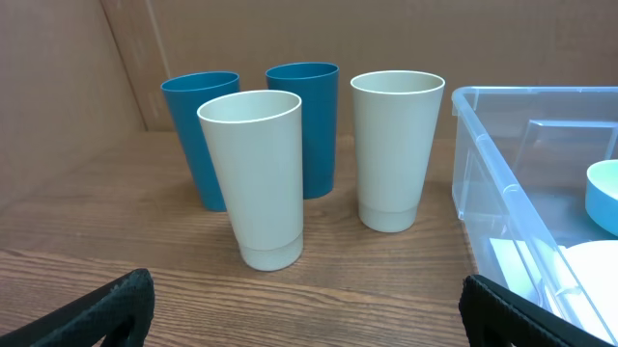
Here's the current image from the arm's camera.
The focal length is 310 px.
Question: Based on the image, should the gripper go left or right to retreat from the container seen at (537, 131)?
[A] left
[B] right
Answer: [A] left

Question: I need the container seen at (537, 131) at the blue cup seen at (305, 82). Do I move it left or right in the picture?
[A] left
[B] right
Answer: [A] left

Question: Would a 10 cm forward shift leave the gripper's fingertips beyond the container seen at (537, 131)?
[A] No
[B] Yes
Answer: [A] No

